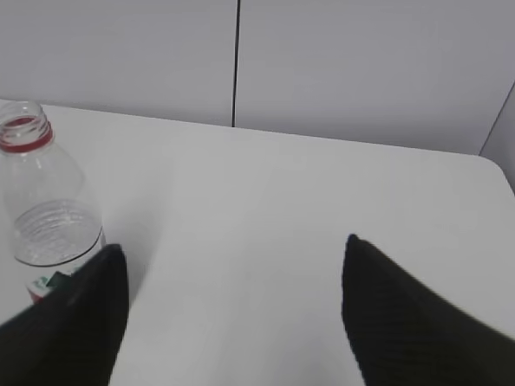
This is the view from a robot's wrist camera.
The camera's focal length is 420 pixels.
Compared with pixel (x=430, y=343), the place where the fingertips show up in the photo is higher.
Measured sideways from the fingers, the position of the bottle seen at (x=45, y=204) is 12 cm left.
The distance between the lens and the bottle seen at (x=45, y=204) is 27 cm.
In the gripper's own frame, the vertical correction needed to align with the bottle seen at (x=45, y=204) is 5 cm down.
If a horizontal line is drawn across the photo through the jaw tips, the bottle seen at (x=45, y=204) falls above it.
